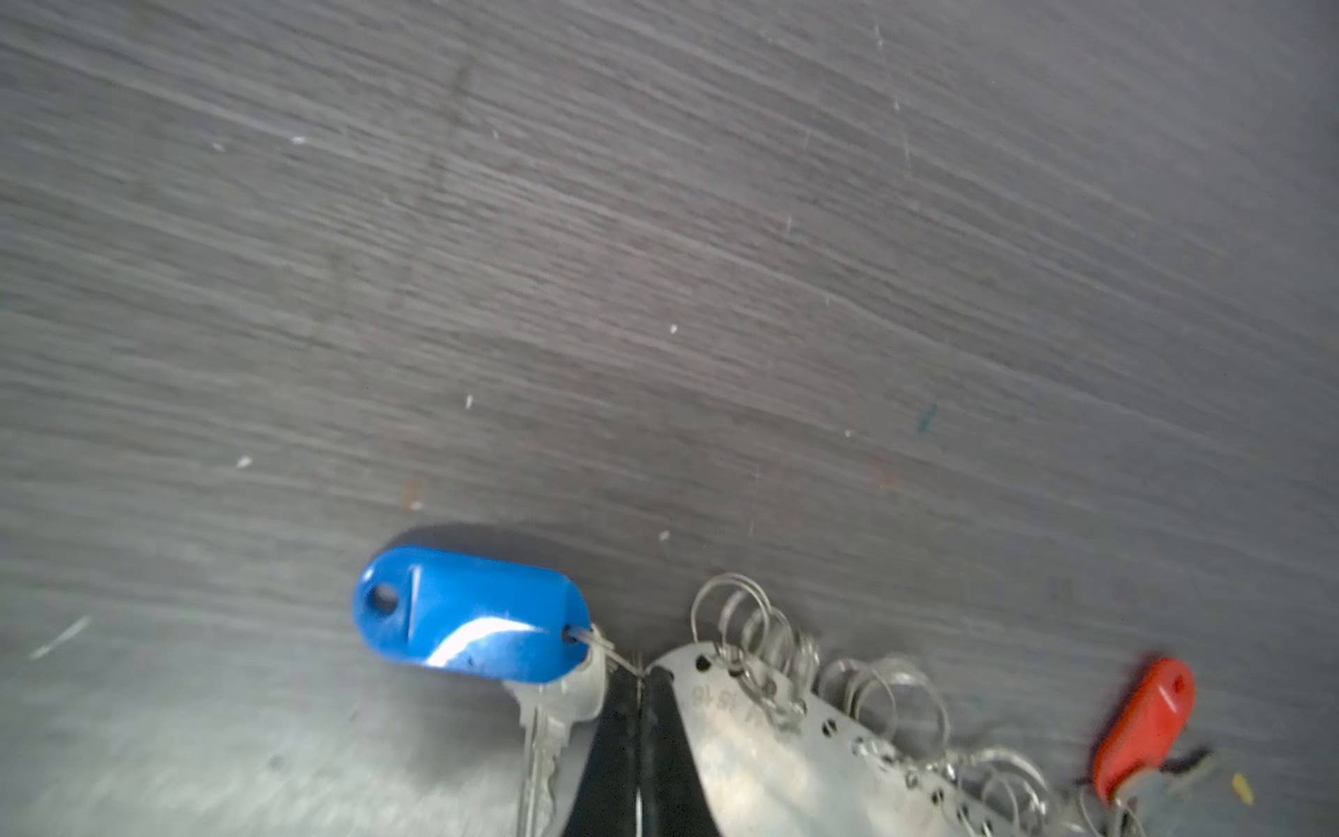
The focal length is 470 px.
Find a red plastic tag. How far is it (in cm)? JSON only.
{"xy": [1148, 724], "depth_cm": 14.4}
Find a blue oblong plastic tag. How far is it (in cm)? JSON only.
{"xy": [482, 612], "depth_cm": 9.8}
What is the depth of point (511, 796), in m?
0.106
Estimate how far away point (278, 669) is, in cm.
9.6
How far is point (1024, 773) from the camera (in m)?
0.138
